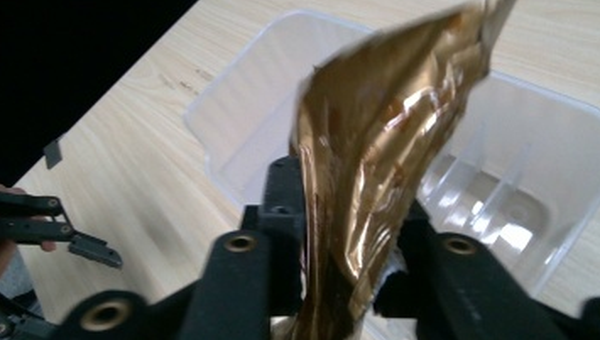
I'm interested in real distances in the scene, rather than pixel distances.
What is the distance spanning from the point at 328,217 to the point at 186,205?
29.3 centimetres

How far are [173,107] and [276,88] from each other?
0.164 meters

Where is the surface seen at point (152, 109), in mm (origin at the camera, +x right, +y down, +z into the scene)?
(-181, -75, 445)

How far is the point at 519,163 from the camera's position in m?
0.231

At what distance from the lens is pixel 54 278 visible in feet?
1.209

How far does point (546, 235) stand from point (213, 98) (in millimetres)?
247

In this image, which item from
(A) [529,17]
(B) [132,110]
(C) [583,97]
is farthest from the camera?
(B) [132,110]

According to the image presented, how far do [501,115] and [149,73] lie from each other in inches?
17.08

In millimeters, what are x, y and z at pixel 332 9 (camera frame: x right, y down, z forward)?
(36, -183, 412)

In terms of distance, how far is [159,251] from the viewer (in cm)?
33.4

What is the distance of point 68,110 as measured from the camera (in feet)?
2.249

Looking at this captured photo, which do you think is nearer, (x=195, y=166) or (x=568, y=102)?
(x=568, y=102)

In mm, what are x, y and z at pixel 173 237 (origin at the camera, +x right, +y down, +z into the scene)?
(-116, 62, 336)

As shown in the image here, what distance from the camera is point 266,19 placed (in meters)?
0.450

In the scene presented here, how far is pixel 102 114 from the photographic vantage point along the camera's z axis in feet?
1.578

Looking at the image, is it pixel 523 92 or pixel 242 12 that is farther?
pixel 242 12

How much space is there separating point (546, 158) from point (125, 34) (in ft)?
2.295

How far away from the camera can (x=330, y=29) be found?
27.3 centimetres

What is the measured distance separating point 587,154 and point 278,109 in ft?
0.781

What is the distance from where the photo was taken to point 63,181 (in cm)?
44.1

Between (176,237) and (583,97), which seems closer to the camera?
(583,97)

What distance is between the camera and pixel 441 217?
0.257 meters

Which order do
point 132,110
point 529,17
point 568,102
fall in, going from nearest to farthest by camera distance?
1. point 568,102
2. point 529,17
3. point 132,110
